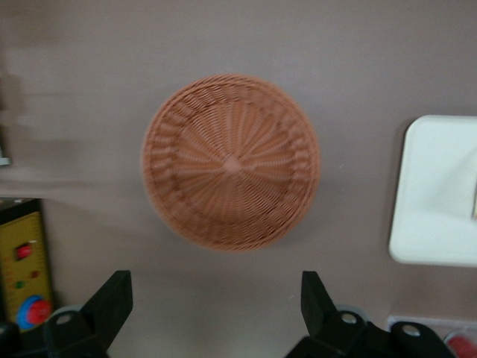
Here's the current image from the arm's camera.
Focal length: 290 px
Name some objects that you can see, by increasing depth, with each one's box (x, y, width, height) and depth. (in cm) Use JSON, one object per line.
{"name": "red object", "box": [16, 243, 16, 17], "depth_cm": 51.6}
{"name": "brown wicker basket", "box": [142, 75, 178, 176], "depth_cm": 51.8}
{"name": "yellow control box", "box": [0, 198, 54, 134], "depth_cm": 52.5}
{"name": "white plastic tray", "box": [389, 116, 88, 150], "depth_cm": 52.5}
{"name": "red object", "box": [27, 300, 24, 24], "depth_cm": 55.4}

